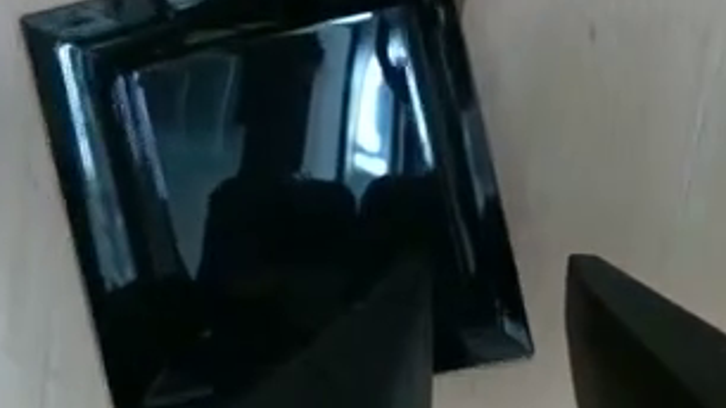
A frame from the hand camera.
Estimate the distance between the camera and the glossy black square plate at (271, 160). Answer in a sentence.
Looking through the camera, the glossy black square plate at (271, 160) is about 124 millimeters away.
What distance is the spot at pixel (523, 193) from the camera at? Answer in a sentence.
The depth of the spot at pixel (523, 193) is 120 millimeters.
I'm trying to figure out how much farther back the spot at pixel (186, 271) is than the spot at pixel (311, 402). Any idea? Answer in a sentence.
Taking the spot at pixel (311, 402) as the reference, the spot at pixel (186, 271) is farther away by 61 millimeters.
